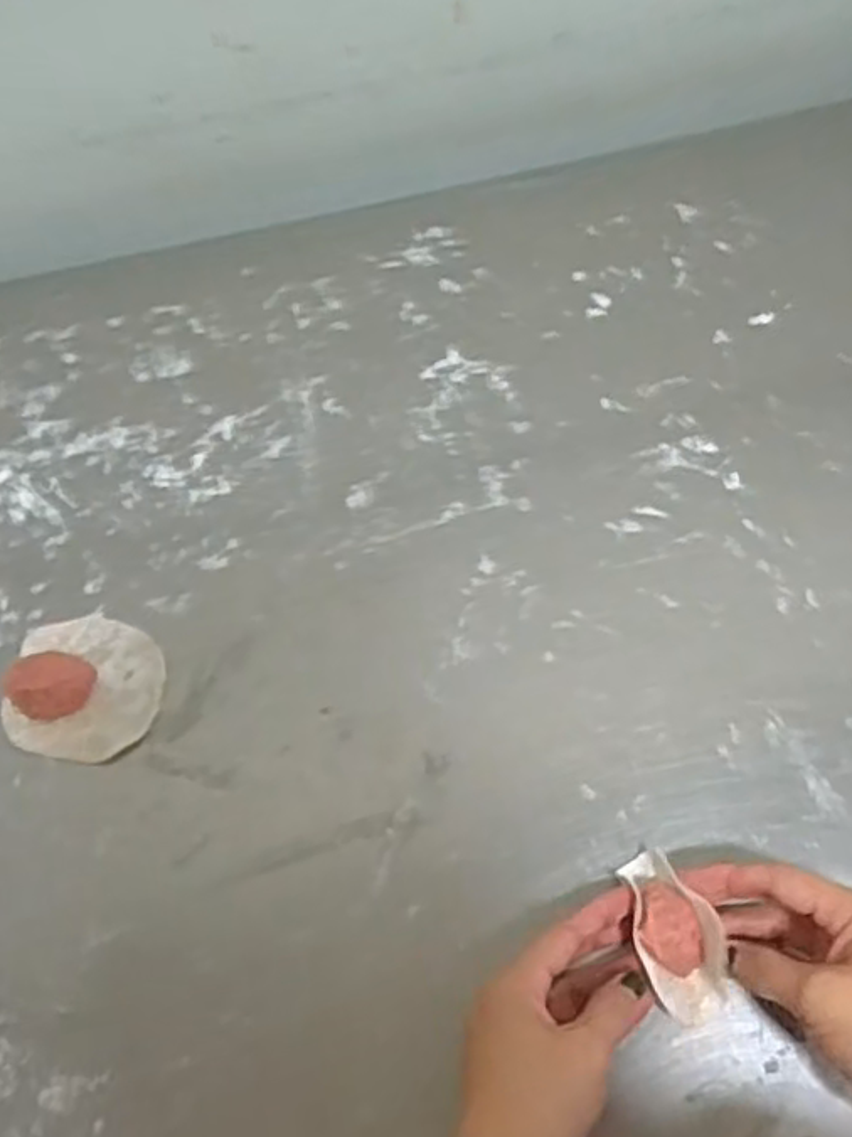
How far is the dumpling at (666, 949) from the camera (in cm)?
46.5
